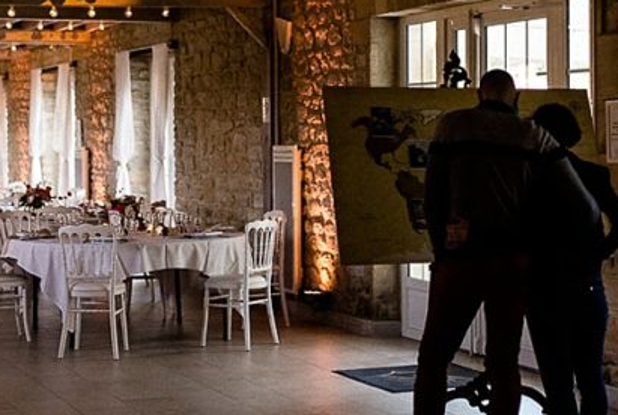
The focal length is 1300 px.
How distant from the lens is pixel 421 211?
22.9 ft

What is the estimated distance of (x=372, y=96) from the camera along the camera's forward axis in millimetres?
7017

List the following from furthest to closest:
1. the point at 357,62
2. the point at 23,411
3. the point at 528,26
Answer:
the point at 357,62
the point at 528,26
the point at 23,411

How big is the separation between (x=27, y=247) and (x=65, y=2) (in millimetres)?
3015

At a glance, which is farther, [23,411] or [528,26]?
[528,26]

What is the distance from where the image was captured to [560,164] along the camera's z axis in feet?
19.0

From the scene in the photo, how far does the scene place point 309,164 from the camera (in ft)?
38.0

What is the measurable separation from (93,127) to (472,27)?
29.7ft

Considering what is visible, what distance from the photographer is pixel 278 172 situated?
11974 mm

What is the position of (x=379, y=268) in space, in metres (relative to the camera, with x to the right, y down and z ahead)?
(0.57, 0.49, 10.68)

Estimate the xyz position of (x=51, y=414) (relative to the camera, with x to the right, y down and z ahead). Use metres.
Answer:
(-1.49, 1.20, 7.53)

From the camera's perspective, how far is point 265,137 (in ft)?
40.4

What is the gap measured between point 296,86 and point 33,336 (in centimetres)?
329

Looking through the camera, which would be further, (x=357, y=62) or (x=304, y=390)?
(x=357, y=62)

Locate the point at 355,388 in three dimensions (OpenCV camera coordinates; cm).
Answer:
(29, 115, 835)

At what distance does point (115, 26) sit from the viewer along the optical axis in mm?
16712

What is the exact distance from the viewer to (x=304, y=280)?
11848mm

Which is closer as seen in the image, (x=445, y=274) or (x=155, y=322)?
(x=445, y=274)

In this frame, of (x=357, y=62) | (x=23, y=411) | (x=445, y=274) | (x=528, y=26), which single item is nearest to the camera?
(x=445, y=274)

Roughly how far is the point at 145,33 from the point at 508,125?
410 inches

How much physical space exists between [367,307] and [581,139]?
4056 mm

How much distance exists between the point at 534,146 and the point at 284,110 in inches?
254

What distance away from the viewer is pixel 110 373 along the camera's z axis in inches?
348
